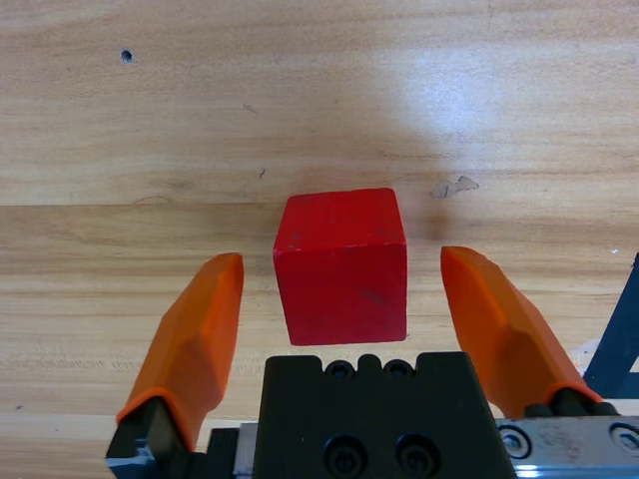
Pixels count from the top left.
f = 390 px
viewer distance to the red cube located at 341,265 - 11cm
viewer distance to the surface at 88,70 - 13cm
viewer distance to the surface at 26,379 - 22cm
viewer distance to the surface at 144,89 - 13cm
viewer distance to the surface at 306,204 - 14cm
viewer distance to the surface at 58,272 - 18cm
